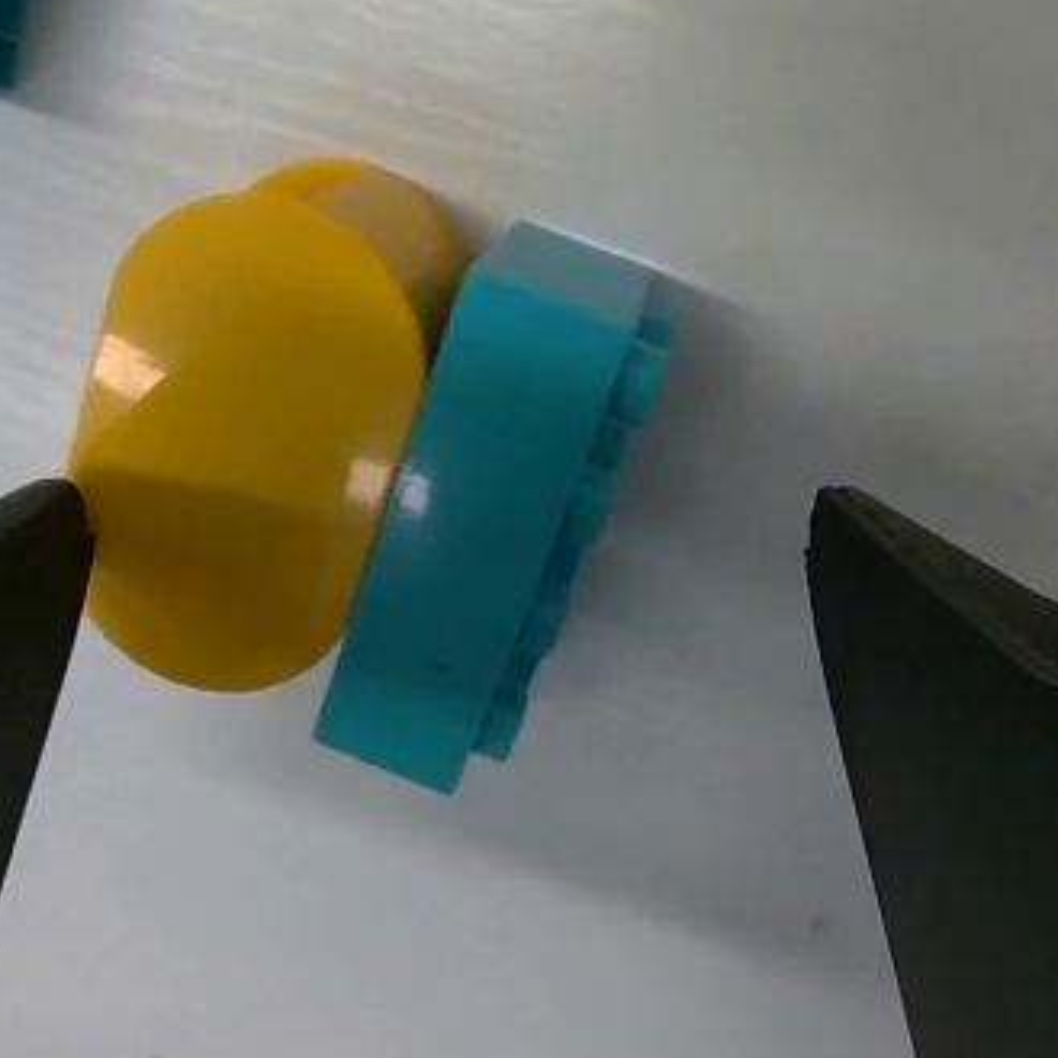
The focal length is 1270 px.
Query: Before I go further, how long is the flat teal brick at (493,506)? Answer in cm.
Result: 6.7 centimeters
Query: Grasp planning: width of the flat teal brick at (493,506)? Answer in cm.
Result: 2.3 centimeters
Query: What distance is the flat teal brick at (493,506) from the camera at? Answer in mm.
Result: 140 millimeters
